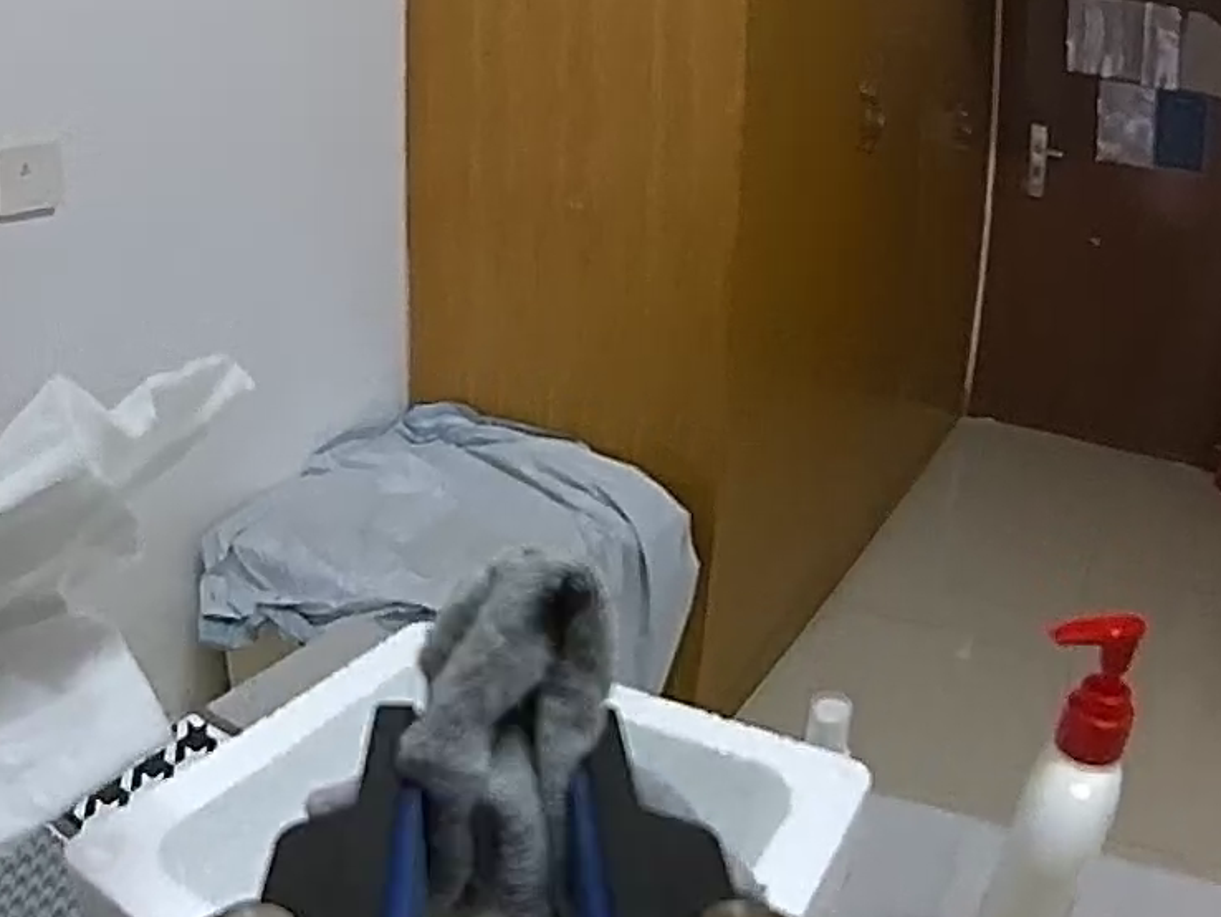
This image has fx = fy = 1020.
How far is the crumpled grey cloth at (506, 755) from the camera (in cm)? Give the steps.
Physical span ≈ 1.8 cm
Endpoints: (404, 740), (577, 766)
Apparent span = √((577 − 404)² + (766 − 740)²) = 175 px
Depth = focal length × physical span ÷ apparent span = 1020 × 1.8 ÷ 175 = 10.5 cm
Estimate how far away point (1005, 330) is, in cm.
338.5
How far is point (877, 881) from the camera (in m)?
0.448
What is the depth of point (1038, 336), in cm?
331.8
